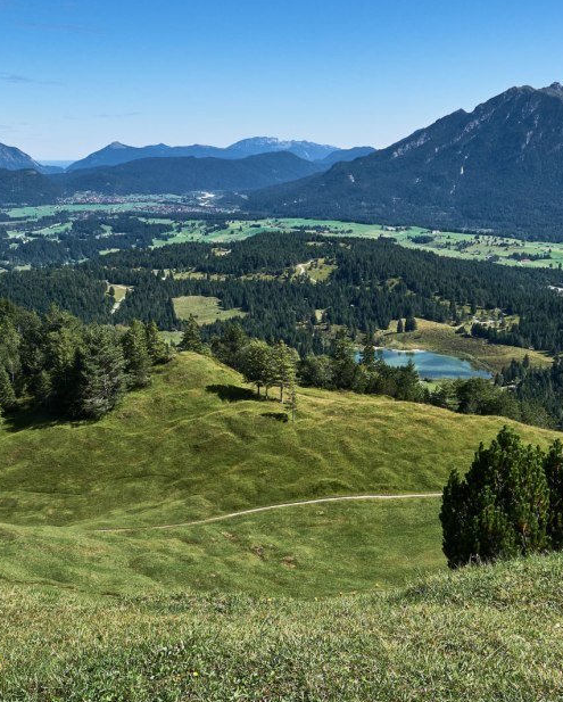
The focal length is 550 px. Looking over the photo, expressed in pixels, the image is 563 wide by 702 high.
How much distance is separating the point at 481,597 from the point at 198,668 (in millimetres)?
14924

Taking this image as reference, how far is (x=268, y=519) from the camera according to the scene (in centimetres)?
8081

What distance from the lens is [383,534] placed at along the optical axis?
75189 mm

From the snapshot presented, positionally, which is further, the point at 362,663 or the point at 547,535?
the point at 547,535

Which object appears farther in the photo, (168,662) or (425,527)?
(425,527)

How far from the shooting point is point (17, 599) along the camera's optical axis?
34.3 metres

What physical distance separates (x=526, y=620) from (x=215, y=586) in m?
41.1

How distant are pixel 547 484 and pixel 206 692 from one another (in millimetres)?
34391

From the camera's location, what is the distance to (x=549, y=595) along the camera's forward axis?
26219 millimetres

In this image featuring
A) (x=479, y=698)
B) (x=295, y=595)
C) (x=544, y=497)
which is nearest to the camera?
(x=479, y=698)

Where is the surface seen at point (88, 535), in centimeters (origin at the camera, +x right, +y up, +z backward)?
(-2306, -2213, -6946)

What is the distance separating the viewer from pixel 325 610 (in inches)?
1158

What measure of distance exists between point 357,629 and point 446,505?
2448 cm

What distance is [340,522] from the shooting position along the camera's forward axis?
3122 inches

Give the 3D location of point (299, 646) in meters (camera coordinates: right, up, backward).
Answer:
(0.70, -10.57, -20.44)

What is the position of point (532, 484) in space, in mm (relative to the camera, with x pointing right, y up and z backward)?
(18863, -9993, -41078)

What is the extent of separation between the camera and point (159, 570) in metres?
60.6

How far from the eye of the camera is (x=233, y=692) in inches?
691

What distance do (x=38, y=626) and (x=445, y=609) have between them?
62.0ft

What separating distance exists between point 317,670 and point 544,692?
22.6ft

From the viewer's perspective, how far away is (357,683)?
17.6 m

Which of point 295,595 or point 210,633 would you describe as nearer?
point 210,633

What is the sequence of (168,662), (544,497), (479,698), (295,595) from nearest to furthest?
(479,698)
(168,662)
(544,497)
(295,595)
